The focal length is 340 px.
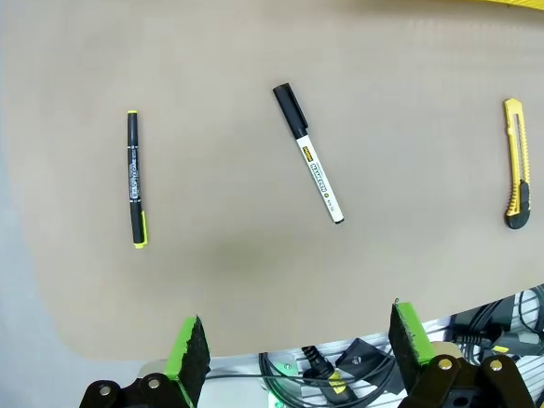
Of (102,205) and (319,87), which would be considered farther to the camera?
(102,205)

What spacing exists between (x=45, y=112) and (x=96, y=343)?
0.28 metres

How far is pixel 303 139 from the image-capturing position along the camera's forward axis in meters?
0.30

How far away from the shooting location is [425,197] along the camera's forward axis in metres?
0.32

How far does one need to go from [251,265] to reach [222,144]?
4.77 inches

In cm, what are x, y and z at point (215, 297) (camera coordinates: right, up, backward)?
(-5.9, -9.7, -33.6)

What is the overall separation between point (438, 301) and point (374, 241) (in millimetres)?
113

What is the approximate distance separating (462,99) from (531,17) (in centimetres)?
17.0

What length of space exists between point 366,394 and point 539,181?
44.9cm

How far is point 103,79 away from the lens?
29.4 cm

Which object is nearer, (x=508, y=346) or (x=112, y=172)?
(x=112, y=172)

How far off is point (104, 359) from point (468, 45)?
55.4 centimetres

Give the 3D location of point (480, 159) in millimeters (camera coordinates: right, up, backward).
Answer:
(220, 49, -308)

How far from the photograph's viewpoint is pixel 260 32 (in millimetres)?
287

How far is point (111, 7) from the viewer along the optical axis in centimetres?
27.9

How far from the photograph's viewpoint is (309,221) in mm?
321

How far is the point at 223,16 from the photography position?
0.28m

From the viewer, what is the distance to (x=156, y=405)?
0.268ft

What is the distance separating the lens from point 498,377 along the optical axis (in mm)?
76

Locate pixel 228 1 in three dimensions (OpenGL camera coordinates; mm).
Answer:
(-42, 193, -280)

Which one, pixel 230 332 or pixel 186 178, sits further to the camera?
pixel 230 332
